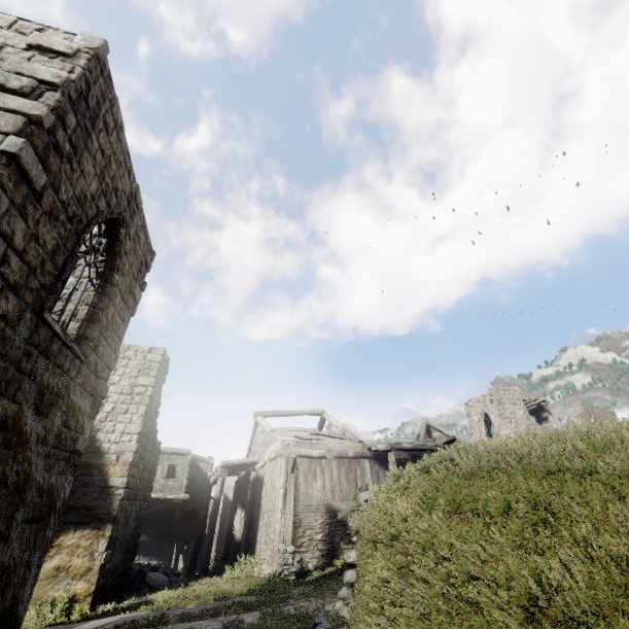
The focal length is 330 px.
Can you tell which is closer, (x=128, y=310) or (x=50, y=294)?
(x=50, y=294)

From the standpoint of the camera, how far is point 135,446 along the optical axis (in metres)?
14.0

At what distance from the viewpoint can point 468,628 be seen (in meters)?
2.40

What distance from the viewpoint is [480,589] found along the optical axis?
2454 mm

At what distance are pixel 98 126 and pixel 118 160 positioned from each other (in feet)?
3.63

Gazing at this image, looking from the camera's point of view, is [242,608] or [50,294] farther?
[242,608]

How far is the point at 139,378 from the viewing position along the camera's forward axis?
1542 cm

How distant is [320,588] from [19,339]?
1202 centimetres

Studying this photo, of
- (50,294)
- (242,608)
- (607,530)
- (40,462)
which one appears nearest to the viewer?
(607,530)

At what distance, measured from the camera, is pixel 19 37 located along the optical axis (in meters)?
5.28

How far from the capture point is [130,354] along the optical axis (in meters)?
15.8

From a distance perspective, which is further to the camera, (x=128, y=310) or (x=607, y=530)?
(x=128, y=310)

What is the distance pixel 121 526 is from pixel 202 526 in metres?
9.18

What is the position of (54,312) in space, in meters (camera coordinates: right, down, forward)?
(-6.93, -0.05, 8.72)

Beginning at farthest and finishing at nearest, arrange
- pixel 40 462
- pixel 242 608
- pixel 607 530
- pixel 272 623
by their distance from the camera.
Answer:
pixel 242 608 → pixel 272 623 → pixel 40 462 → pixel 607 530

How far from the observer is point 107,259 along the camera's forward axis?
304 inches

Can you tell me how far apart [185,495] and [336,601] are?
16653mm

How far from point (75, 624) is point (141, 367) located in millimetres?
9003

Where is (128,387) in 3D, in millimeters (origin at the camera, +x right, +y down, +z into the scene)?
(-8574, 3371, 15119)

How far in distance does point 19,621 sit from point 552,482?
9.27 meters

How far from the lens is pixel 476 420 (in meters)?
32.9

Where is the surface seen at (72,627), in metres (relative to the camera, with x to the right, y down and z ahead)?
(-6.99, 9.04, 9.51)

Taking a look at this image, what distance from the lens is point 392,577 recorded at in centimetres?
361
